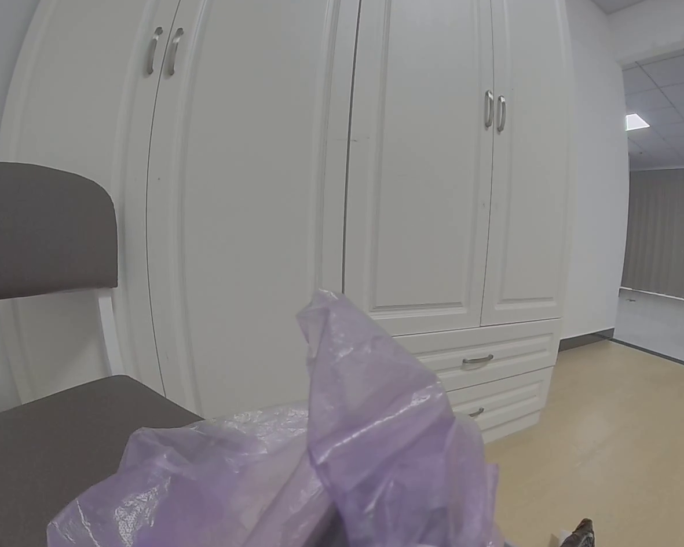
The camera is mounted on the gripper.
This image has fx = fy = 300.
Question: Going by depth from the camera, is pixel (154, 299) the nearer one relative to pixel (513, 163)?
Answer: Yes

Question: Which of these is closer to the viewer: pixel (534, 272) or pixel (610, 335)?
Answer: Pixel (534, 272)

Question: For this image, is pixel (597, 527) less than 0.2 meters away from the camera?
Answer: No

